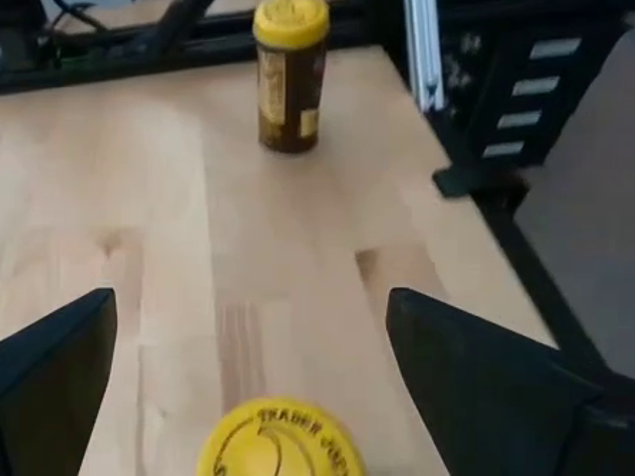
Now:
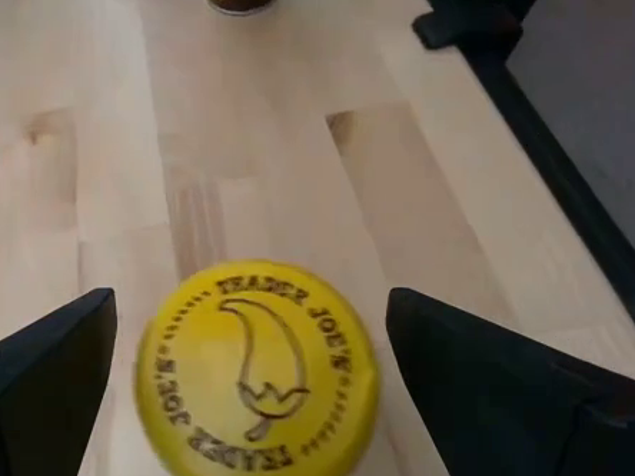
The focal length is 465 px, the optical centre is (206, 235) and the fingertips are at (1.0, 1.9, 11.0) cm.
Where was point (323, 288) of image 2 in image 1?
[332, 424]
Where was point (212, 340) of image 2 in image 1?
[253, 456]
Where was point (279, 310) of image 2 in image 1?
[300, 439]
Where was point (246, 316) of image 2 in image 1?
[278, 441]
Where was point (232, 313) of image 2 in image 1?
[268, 438]
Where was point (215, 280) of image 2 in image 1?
[257, 410]
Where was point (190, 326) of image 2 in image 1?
[238, 444]
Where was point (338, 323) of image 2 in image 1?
[341, 451]
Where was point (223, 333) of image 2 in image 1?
[261, 451]
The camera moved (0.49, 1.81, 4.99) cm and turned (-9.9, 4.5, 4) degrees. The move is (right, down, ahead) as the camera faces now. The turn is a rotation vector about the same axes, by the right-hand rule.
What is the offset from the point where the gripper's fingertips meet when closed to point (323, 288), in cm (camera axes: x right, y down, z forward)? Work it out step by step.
Match in image 1: (332, 424)
Lens distortion: small
With the camera's turn undone = (332, 424) rotated by (9.9, -4.5, -4) degrees = (297, 326)
Shift in y = 326 - 288 = 38 px
Pixels from centre = 326 - 235 = 91 px
Depth = (focal length × move down - pixels from centre × move ahead) / shift = (465 × 1.81 - 91 × 4.99) / 38 = (841.65 - 454.09) / 38 = 387.56 / 38 = 10.2 cm
Right of the camera = (x - centre x) × depth / focal length = (323 - 206) × 10.2 / 465 = 2.6 cm
Down from the camera = (y - centre y) × depth / focal length = (288 - 235) × 10.2 / 465 = 1.2 cm
From the fingertips = (right, down, depth) - fingertips = (2.6, 1.2, 10.2) - (1.0, 1.9, 11.0) = (1.6, -0.7, -0.8) cm
Between the fingers? yes
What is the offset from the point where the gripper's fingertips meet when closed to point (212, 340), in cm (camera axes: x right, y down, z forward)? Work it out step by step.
Match in image 1: (253, 456)
Lens distortion: small
With the camera's turn undone = (253, 456) rotated by (9.9, -4.5, -4) degrees = (226, 361)
Shift in y = 361 - 340 = 21 px
Pixels from centre = 361 - 235 = 126 px
Depth = (focal length × move down - pixels from centre × move ahead) / shift = (465 × 1.81 - 126 × 4.99) / 21 = (841.65 - 628.74) / 21 = 212.91 / 21 = 10.1 cm
Right of the camera = (x - centre x) × depth / focal length = (212 - 206) × 10.1 / 465 = 0.1 cm
Down from the camera = (y - centre y) × depth / focal length = (340 - 235) × 10.1 / 465 = 2.3 cm
From the fingertips = (right, down, depth) - fingertips = (0.1, 2.3, 10.1) - (1.0, 1.9, 11.0) = (-0.9, 0.4, -0.9) cm
Between the fingers? yes
